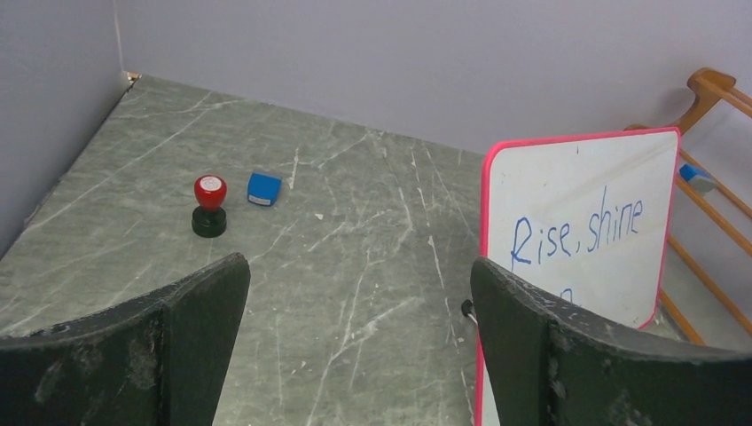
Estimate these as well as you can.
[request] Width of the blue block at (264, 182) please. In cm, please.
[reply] 4.4 cm
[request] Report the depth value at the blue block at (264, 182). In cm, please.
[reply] 54.5 cm
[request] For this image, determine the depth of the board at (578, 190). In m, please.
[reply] 0.400 m
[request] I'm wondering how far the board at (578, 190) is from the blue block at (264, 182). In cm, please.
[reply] 39.9 cm
